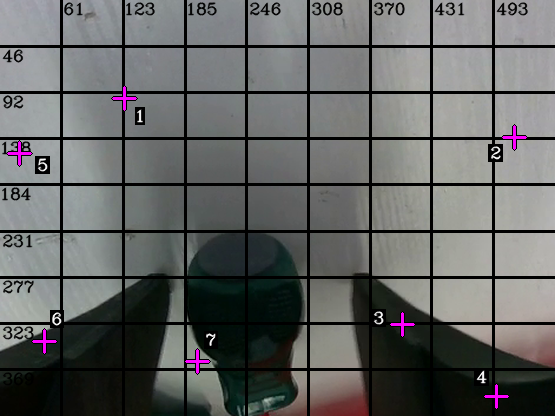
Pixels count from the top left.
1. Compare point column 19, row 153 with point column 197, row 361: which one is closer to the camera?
point column 19, row 153
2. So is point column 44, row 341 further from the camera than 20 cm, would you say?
no
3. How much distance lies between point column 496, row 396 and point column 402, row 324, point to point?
about 4.6 cm
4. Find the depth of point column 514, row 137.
about 13.7 cm
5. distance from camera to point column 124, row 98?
about 12.3 cm
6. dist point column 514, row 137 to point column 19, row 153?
about 14.2 cm
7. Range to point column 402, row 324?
about 9.6 cm
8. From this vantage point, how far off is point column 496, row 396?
about 5.0 cm
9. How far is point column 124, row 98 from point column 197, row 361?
about 9.4 cm
